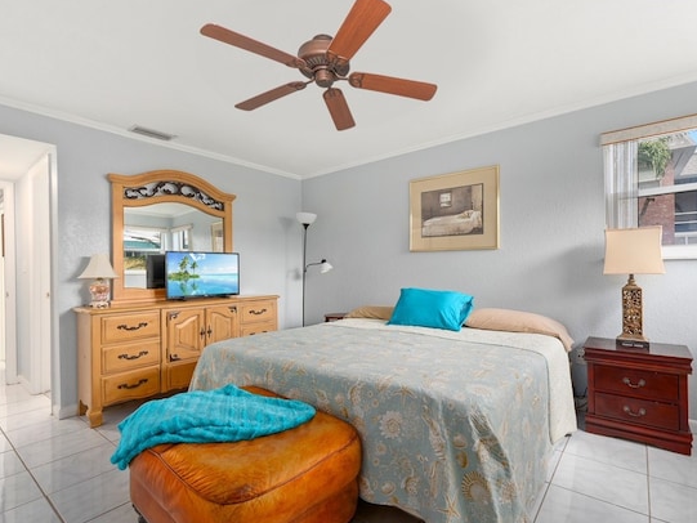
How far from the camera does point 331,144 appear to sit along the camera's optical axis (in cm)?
380

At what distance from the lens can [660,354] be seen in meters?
2.16

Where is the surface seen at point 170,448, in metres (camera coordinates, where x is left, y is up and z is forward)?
(0.68, -0.71, 1.38)

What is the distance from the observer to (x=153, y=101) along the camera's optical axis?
2.77 m

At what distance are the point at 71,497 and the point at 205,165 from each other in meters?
3.09

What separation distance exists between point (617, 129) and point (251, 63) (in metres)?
2.68

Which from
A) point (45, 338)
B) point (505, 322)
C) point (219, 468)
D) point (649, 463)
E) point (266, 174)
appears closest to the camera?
point (219, 468)

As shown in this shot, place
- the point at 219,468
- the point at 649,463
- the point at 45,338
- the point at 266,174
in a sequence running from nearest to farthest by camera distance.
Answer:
the point at 219,468, the point at 649,463, the point at 45,338, the point at 266,174

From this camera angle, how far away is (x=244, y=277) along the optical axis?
4.26 metres

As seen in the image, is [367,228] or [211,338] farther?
[367,228]

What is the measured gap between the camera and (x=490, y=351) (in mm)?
2076

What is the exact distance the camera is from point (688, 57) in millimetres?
2190

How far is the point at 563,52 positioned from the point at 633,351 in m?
1.94

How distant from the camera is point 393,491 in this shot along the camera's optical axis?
1.45 m

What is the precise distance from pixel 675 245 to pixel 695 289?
33cm

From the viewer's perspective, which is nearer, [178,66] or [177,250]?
[178,66]

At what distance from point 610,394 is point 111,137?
14.6ft

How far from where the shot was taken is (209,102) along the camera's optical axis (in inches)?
110

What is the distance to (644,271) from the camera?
7.42 ft

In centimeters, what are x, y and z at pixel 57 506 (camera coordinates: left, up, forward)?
(143, -121, 179)

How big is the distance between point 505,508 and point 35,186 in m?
4.45

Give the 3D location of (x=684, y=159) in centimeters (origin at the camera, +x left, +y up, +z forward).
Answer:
(-240, 73, 248)

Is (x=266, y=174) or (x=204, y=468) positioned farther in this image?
(x=266, y=174)
